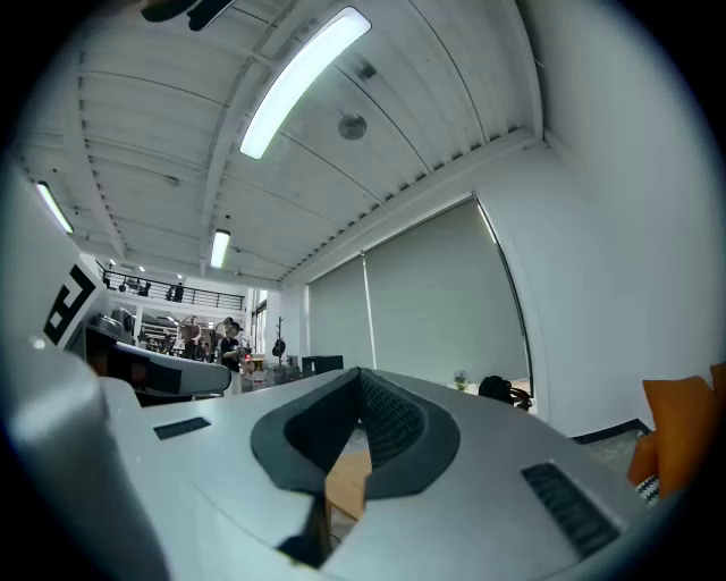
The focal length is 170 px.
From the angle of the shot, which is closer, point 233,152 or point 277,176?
point 233,152

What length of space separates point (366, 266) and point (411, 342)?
4.115ft

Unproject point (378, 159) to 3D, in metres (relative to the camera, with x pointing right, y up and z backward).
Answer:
(0.161, 1.284, -1.491)

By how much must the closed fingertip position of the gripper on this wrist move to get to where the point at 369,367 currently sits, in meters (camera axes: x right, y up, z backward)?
(0.101, -1.038, -2.081)

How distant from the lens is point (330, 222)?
2382mm

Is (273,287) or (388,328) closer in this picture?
(388,328)

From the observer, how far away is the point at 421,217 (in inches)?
74.80

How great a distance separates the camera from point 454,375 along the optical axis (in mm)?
1390

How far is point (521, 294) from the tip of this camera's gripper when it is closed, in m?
1.587

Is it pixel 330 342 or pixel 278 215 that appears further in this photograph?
pixel 330 342

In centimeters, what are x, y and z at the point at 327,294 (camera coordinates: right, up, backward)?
(-64.7, -14.5, -311.0)

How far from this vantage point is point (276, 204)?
1.868m

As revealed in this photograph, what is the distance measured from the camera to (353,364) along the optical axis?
2.389 metres

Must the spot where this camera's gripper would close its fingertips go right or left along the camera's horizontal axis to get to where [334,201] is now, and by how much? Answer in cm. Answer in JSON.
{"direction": "left", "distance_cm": 34.5}

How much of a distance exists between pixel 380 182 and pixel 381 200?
0.994ft

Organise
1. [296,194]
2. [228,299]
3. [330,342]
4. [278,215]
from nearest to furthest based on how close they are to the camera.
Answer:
1. [296,194]
2. [278,215]
3. [330,342]
4. [228,299]

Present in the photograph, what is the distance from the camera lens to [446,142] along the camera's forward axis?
1295 mm

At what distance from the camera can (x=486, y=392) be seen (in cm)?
107.0

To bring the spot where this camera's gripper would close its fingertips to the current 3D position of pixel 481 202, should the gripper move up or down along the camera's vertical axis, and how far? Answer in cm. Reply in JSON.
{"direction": "up", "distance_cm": 86.7}

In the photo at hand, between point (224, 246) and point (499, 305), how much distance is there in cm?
325.4

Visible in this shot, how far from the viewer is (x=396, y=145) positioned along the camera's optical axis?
4.435ft

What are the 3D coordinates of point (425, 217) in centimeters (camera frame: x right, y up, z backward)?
(76.7, 83.6, -191.1)

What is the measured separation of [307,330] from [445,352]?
2.683m

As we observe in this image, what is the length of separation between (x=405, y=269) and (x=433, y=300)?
0.527 metres

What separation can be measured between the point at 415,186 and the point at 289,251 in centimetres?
232.2

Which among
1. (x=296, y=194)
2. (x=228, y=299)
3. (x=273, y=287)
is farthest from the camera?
(x=228, y=299)

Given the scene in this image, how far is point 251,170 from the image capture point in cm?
135.2
